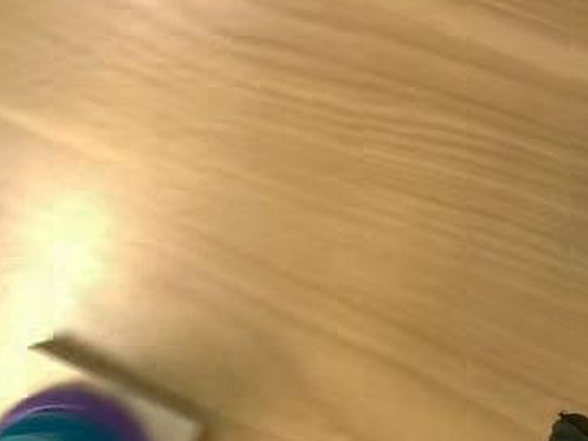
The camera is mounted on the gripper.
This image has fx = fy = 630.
**Point [2, 189]: less than 20 centimetres from camera? (Y/N)**
N

**How far is point [2, 189] to point [188, 340], in centimetres?**
11.4 centimetres

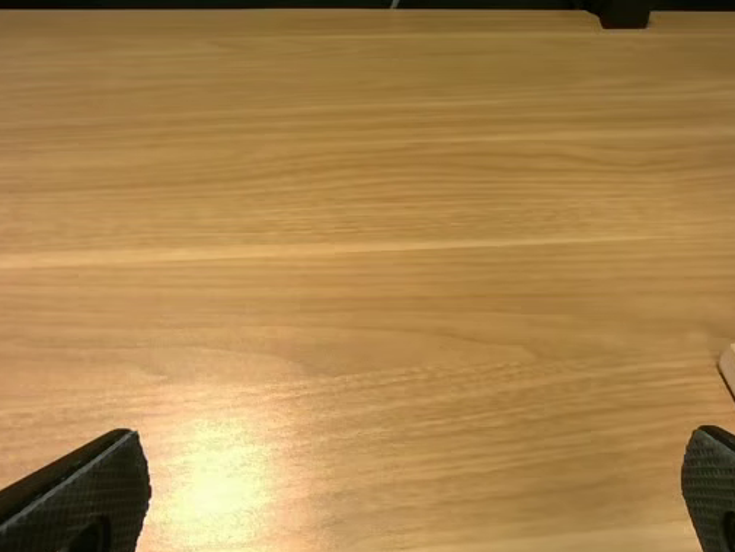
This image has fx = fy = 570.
**Point [638, 156]: less than 57 centimetres from camera? (Y/N)**
Y

**How far is point [664, 0] to point [402, 28], in centimetres?**
29.2 centimetres

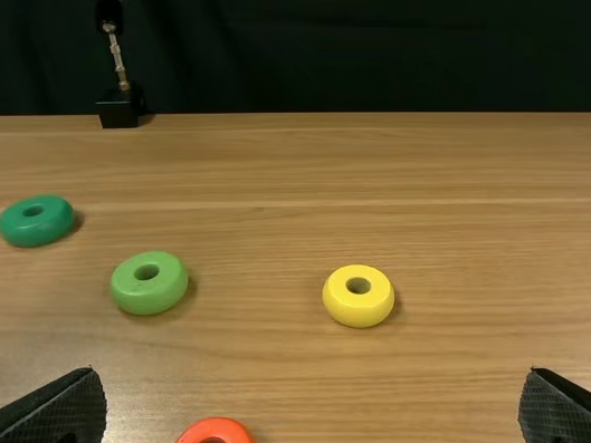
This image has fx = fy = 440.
**Point [110, 375]: less than 46 centimetres from camera? (Y/N)**
Y

**How far is point [121, 141] to point [274, 349], in centimetres?**
37.9 centimetres

